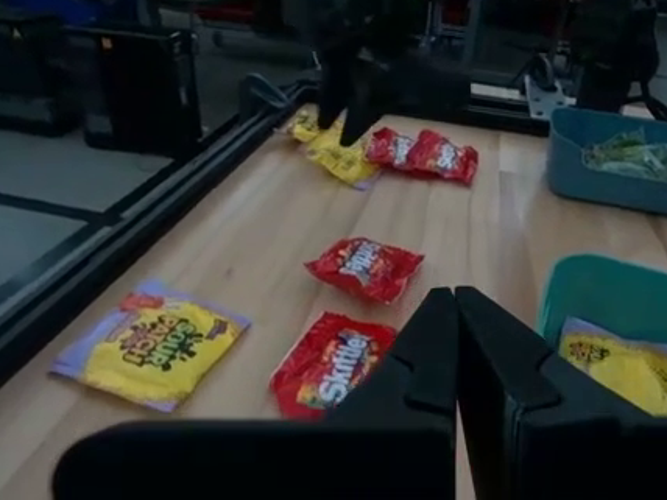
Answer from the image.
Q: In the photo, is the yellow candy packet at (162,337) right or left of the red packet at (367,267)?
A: left
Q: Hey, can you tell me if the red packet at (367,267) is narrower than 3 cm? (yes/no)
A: no
